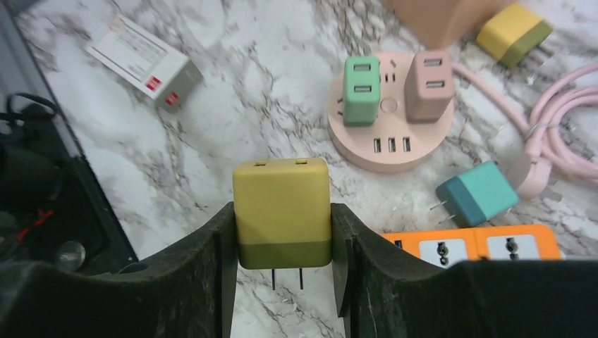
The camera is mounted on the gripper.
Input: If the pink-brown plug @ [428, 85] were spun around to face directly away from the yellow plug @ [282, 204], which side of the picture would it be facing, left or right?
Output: Right
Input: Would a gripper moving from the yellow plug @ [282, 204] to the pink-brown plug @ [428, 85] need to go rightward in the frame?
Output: Yes
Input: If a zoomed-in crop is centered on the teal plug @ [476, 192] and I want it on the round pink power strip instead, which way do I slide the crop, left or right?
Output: Left
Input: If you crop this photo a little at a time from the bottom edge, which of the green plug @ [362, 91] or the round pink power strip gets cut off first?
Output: The round pink power strip
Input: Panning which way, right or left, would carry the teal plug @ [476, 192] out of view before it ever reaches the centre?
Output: Left
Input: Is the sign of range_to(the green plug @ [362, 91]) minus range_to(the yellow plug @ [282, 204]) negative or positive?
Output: Positive
